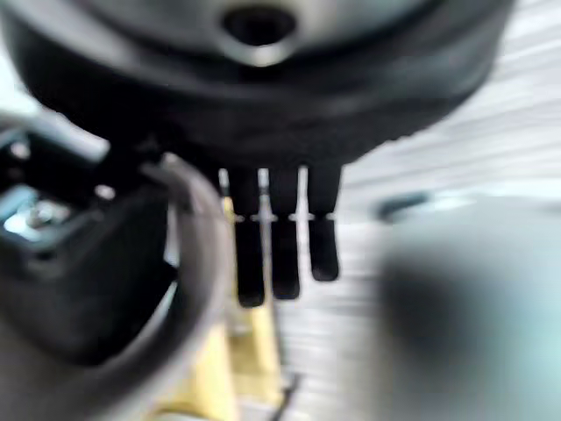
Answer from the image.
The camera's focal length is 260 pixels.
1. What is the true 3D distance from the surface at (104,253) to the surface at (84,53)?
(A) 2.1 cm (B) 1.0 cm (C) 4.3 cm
C
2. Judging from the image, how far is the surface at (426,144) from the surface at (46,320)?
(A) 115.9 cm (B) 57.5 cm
B
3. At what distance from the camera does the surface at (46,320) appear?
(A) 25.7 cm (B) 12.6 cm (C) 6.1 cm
C
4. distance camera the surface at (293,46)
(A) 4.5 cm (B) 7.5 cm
A
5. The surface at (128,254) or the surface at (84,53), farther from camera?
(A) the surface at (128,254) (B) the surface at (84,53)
A
